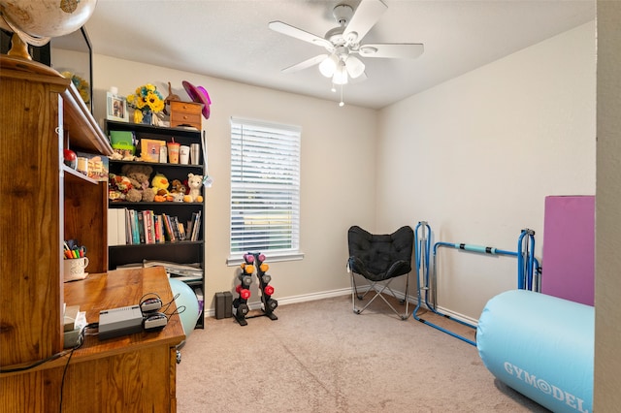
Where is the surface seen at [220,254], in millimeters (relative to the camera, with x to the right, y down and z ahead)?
(-957, 512, 3277)

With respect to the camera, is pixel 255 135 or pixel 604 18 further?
pixel 255 135

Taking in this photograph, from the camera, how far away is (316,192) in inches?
150

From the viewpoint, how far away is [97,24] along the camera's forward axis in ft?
7.43

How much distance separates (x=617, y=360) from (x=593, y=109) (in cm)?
260

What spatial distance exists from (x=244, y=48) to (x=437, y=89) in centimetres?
207

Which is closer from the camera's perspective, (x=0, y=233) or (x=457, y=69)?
(x=0, y=233)

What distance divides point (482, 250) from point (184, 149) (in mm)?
2900

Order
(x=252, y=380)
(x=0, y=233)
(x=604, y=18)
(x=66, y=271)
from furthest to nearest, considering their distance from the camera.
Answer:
(x=252, y=380) → (x=66, y=271) → (x=0, y=233) → (x=604, y=18)

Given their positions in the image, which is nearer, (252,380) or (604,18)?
(604,18)

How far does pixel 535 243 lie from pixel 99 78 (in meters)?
3.99

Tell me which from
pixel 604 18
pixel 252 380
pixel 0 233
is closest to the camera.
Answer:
pixel 604 18

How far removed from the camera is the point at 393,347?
8.29ft

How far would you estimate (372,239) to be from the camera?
12.1 feet

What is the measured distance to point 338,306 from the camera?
3523 millimetres

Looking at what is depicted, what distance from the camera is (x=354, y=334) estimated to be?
2768mm

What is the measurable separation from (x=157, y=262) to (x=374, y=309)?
228 cm

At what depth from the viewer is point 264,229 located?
11.6ft

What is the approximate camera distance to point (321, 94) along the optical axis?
12.0 feet

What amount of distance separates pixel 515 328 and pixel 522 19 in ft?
6.78

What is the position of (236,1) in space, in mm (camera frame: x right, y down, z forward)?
(-481, -1329, 1992)

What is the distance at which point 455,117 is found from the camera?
3148 millimetres

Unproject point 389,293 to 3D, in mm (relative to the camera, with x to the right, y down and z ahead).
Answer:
(1028, 1129, 3998)
